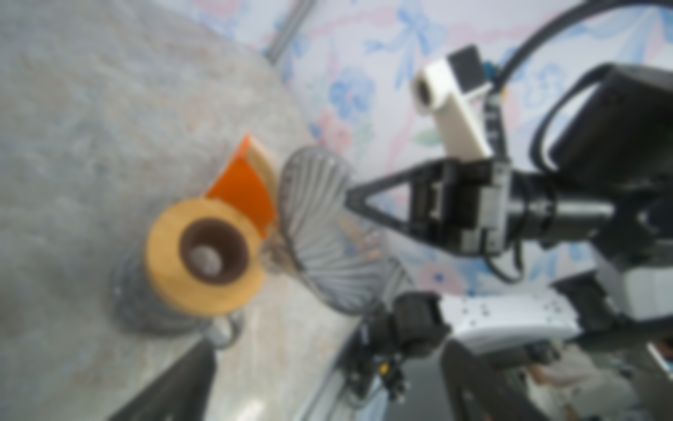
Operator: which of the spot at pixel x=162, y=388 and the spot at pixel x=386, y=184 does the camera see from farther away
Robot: Between the spot at pixel x=162, y=388 and the spot at pixel x=386, y=184, the greater distance from the camera belongs to the spot at pixel x=386, y=184.
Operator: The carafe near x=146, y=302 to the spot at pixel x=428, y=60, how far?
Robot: From the carafe near x=146, y=302 to the spot at pixel x=428, y=60 it is 698 mm.
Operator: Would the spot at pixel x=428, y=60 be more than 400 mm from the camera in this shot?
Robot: Yes.
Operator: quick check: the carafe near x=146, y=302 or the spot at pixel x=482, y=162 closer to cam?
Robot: Of the carafe near x=146, y=302 and the spot at pixel x=482, y=162, the camera is closer to the spot at pixel x=482, y=162.
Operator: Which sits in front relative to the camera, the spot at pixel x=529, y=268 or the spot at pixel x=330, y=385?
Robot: Looking at the spot at pixel x=529, y=268 and the spot at pixel x=330, y=385, the camera sits closer to the spot at pixel x=330, y=385.
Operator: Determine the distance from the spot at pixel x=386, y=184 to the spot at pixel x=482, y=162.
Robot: The segment joining the spot at pixel x=386, y=184 and the spot at pixel x=482, y=162 has a length of 68 mm.
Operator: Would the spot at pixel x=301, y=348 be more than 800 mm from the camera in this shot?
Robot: No.
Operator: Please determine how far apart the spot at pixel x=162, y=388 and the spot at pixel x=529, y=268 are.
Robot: Measured point to point, the spot at pixel x=162, y=388 and the spot at pixel x=529, y=268 are 737 mm apart.
